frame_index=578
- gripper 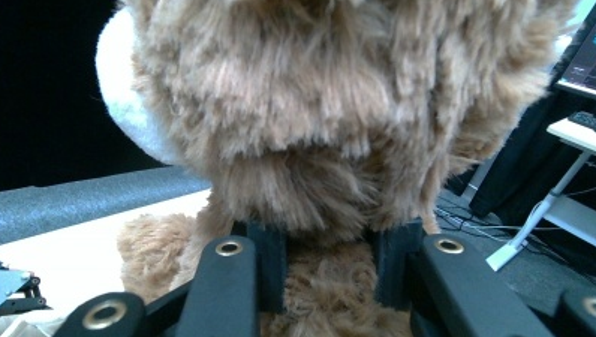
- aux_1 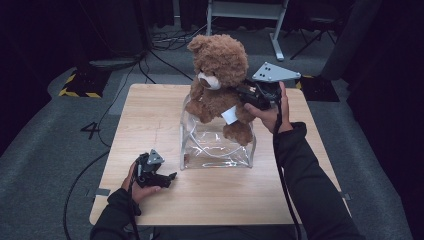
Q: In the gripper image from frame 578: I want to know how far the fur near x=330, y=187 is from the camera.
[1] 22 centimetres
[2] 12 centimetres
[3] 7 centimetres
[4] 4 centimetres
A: 3
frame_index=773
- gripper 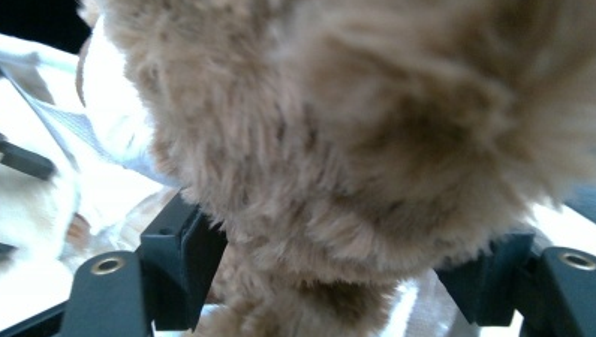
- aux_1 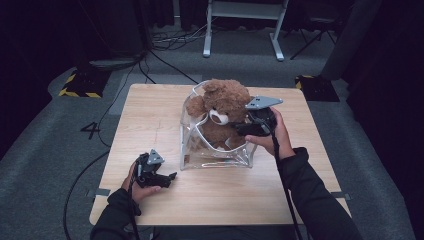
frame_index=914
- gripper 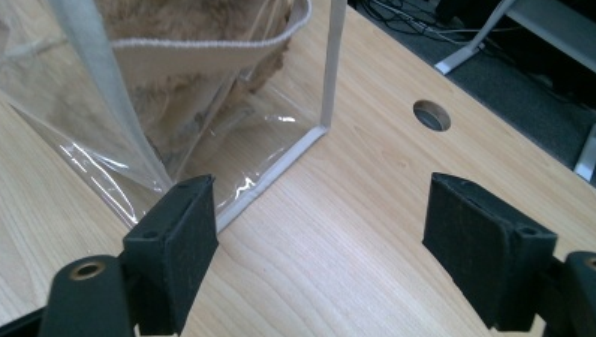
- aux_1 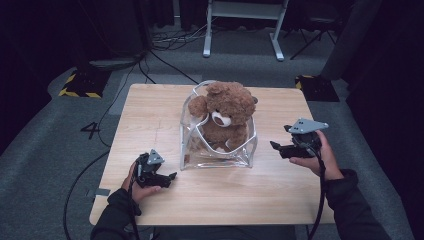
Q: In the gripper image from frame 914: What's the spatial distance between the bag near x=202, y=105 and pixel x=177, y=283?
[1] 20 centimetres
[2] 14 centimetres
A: 2
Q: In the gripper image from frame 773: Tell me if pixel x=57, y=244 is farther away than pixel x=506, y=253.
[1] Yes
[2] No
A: 1
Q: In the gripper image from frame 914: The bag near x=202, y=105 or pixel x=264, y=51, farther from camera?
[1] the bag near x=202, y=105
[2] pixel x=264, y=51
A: 1
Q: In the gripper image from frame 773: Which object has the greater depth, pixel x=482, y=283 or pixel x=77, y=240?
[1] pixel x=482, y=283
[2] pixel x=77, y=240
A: 2
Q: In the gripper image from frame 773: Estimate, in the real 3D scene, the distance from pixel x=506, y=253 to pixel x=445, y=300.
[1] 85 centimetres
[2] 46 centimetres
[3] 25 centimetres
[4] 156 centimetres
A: 3
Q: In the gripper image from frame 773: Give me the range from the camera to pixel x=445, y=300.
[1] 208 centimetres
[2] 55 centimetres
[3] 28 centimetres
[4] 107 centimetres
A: 3
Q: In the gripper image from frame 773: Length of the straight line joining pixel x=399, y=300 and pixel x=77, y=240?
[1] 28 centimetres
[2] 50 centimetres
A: 1
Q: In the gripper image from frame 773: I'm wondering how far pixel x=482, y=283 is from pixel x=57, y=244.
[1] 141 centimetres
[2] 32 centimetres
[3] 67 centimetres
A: 2
